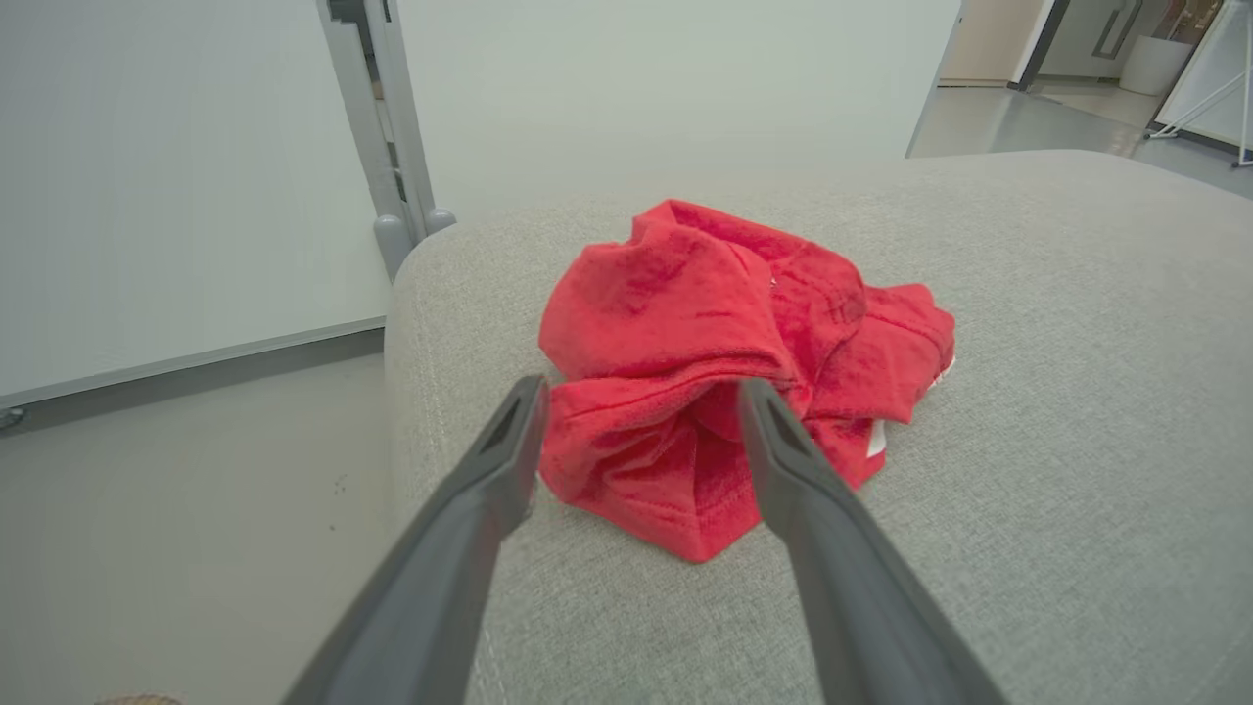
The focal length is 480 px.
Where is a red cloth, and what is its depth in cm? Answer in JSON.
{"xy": [711, 305], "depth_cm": 16.5}
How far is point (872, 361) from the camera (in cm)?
20.0
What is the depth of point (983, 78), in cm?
304.0
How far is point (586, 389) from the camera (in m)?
0.169
